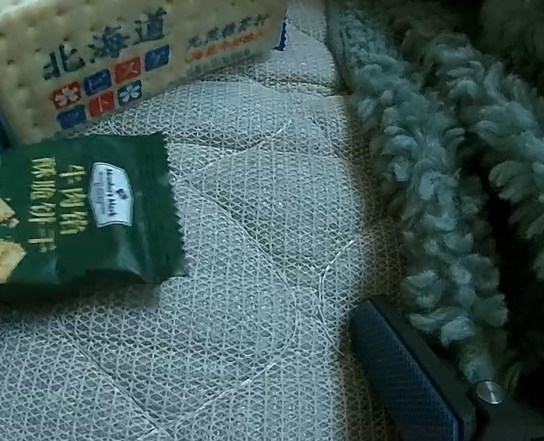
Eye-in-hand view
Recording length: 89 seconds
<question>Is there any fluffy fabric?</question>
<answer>Yes, on the right.</answer>
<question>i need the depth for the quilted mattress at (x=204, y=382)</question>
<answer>9.7 cm</answer>
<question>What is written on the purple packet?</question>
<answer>No packet is purple; the smaller one is dark green.</answer>
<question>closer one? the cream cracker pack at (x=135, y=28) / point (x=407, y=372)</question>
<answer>Point (x=407, y=372)</answer>
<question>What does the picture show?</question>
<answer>Two snack packs with Chinese writing lie on a pale quilted surface beside fluffy grey-green fabric, with a dark gripper finger at the lower right.</answer>
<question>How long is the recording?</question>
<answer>The recording is 89 seconds long.</answer>
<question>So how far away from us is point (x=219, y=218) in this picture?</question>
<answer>12.1 cm</answer>
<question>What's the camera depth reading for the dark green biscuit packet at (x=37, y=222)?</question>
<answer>9.5 cm</answer>
